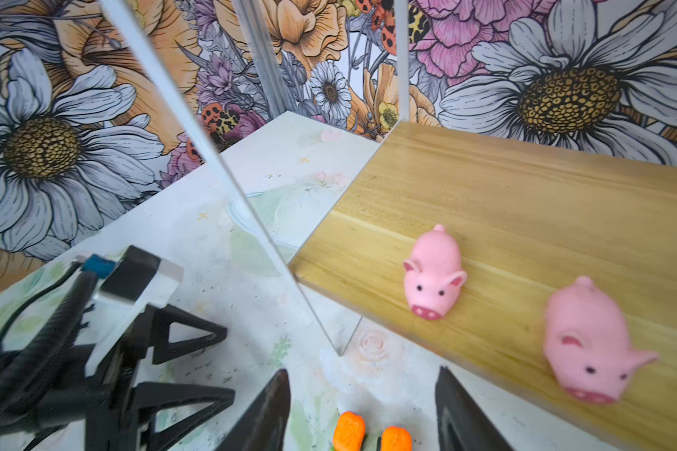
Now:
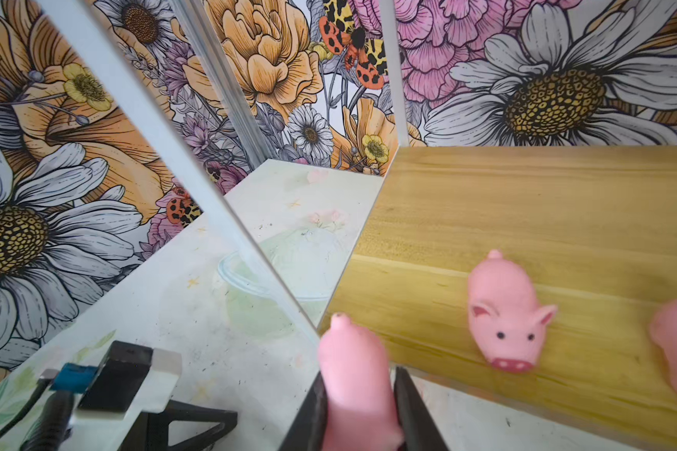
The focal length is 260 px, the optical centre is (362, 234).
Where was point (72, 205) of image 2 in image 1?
[103, 126]
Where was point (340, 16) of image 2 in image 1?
out of view
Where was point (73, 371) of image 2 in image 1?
[97, 261]
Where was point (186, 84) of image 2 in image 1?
[215, 20]
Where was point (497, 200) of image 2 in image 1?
[468, 185]
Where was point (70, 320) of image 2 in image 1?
[95, 230]
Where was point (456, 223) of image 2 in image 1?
[426, 199]
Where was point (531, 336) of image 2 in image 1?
[441, 292]
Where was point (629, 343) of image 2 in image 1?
[526, 316]
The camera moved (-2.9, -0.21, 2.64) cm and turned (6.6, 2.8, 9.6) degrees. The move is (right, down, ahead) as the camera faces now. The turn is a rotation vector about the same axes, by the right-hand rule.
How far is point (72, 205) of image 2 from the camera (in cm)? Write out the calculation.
In image 1: (103, 126)
Lens distortion: small
Corrected for the turn = (103, 126) rotated by (-6.6, -2.8, -9.6) degrees = (73, 201)
Disparity in y = 201 - 205 = -4 px, too small to triangulate
Depth ≈ 44.4 cm
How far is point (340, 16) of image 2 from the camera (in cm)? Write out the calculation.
In image 1: out of view, so can't triangulate
Depth ≈ 39.9 cm
